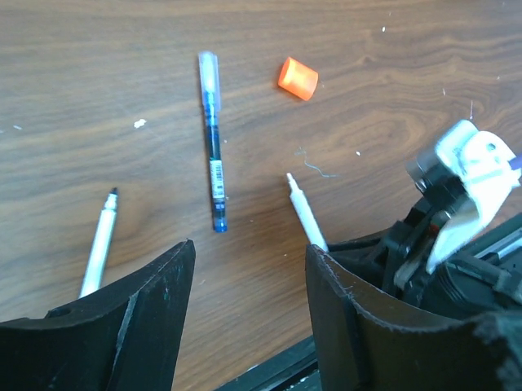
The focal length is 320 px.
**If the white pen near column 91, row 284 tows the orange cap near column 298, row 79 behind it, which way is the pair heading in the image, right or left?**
left

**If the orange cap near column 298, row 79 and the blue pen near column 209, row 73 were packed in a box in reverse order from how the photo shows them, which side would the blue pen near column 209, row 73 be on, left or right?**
right

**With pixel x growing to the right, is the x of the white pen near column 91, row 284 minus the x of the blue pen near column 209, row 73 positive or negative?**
negative

